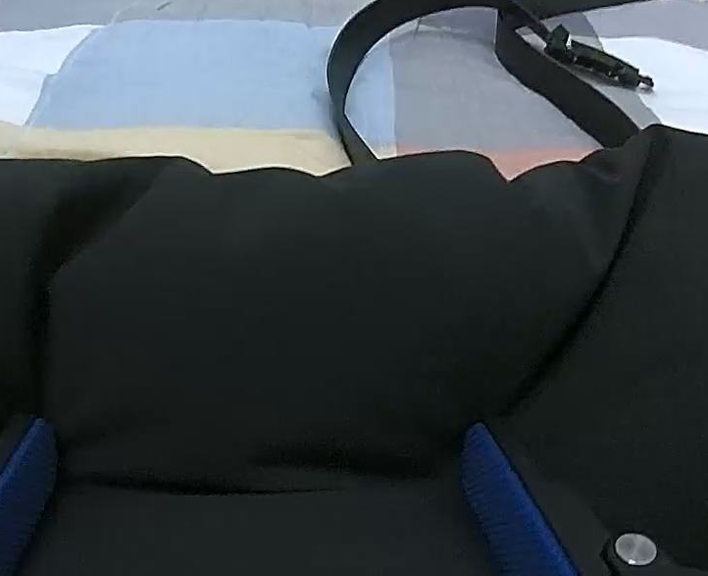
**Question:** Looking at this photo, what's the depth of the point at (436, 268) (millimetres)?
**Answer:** 113

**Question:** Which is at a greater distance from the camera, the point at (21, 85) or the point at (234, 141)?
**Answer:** point at (21, 85)

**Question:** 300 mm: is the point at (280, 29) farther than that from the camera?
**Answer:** yes

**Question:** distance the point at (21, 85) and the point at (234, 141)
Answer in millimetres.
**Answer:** 209

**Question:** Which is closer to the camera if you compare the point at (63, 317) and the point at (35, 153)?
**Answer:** point at (63, 317)

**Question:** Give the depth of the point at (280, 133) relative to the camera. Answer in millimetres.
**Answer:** 342

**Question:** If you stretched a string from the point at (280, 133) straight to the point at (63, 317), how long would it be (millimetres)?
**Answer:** 259

